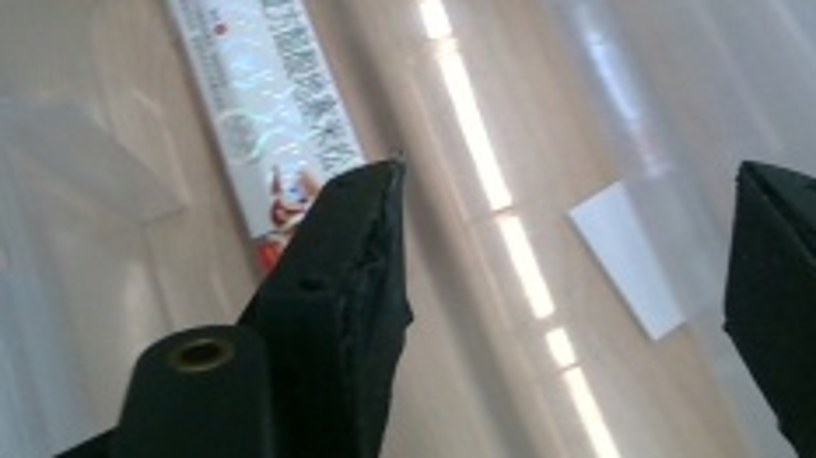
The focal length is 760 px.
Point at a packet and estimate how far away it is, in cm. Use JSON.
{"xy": [239, 75], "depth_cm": 23.5}
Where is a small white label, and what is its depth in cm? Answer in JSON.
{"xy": [628, 260], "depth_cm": 25.9}
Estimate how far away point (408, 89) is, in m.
0.268
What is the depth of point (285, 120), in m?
0.232
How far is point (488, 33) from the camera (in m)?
0.278
